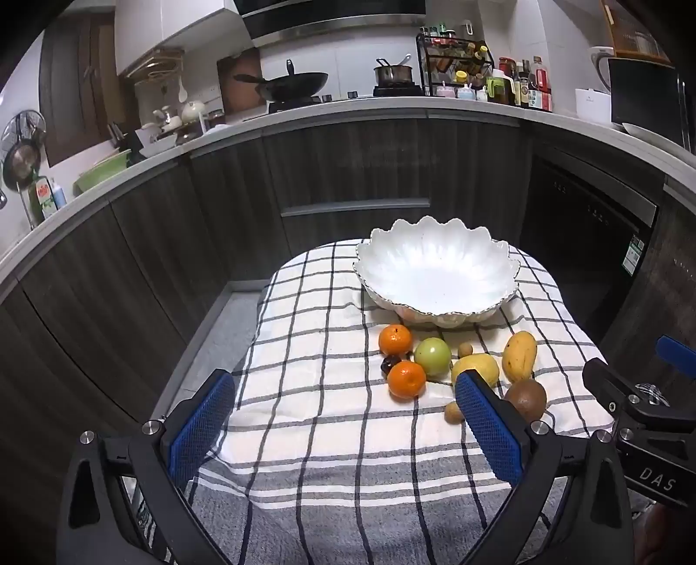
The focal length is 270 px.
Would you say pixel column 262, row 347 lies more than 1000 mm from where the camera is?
no

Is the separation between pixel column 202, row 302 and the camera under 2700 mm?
yes

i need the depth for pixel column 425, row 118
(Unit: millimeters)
roughly 739 mm

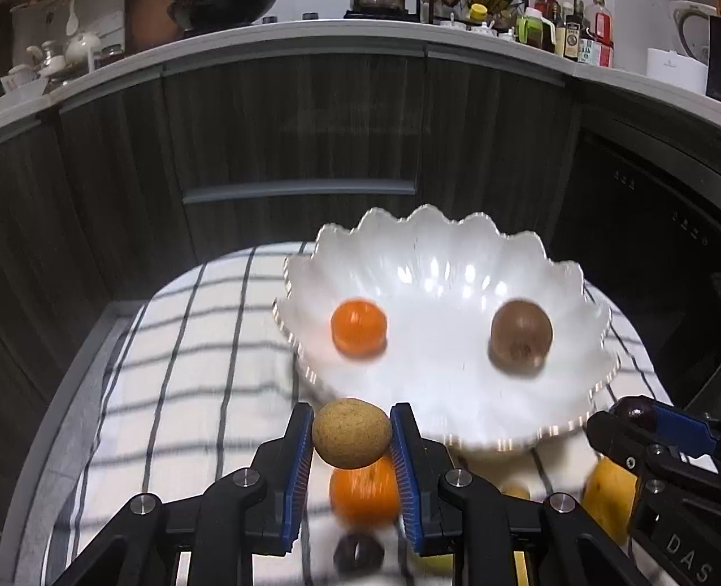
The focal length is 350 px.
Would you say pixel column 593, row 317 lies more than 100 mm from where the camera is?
yes

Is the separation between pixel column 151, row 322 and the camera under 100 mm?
no

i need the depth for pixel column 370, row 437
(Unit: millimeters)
roughly 104 mm

